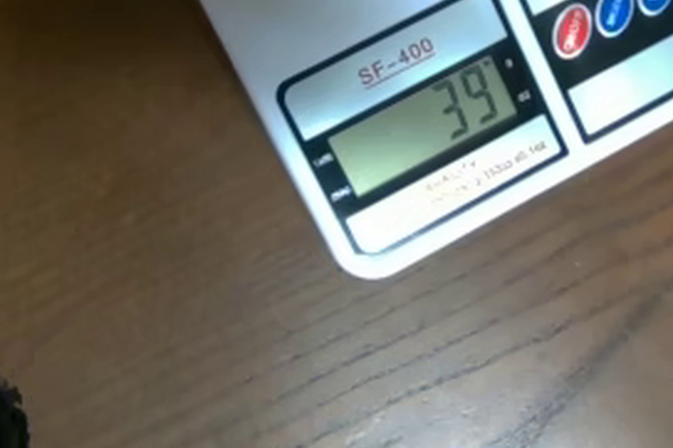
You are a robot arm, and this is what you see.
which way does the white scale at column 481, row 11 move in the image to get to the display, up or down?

down

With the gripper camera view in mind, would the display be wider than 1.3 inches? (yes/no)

no

